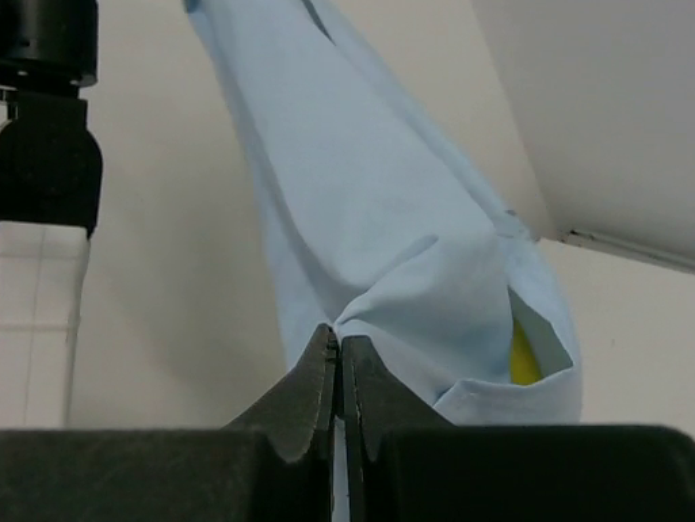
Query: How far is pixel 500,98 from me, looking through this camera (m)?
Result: Close to 0.888 m.
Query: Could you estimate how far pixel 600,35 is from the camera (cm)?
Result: Somewhere near 67.5 cm.
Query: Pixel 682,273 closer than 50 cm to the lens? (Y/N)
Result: N.
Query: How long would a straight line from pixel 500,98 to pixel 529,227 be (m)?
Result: It's about 0.253 m.
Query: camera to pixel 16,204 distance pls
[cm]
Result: I'd estimate 28.5 cm.
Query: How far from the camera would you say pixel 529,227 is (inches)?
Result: Approximately 39.5 in.
